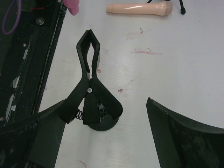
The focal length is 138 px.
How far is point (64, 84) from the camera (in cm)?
42.8
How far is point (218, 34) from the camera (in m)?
0.506
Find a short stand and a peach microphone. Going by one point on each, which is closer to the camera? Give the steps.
Short stand: at (89, 91), depth ≈ 11.3 cm
Peach microphone: at (140, 7), depth ≈ 48.4 cm
Compare the depths: 11.3 < 48.4
Answer: short stand
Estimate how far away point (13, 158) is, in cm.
6.7
